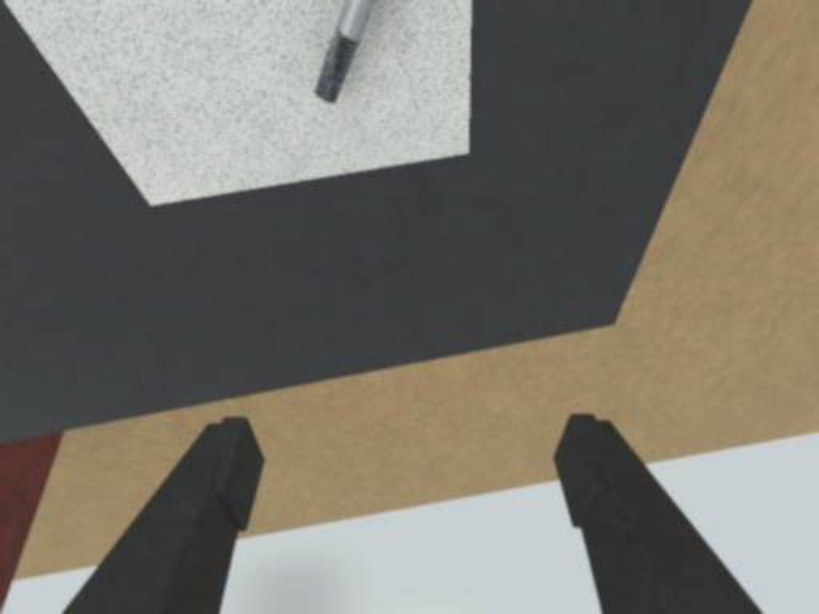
Suppose you drive the end effector forward by 600 mm. Would you still come up short of the point at 93,18? True or false? False.
Is the target, the bolt, left or right of where the fingers are? Left.
side-to-side offset of the point at 499,167 from fingertips
Give it in mm. Right by 77 mm.
How far is the fingertip position from the point at 170,242 in mm? ~345 mm.
How far do I need to slide sideways to line up with the point at 93,18 in mm? Left by 174 mm.
How far does the bolt lie from the point of view of this shot in mm? ~258 mm.
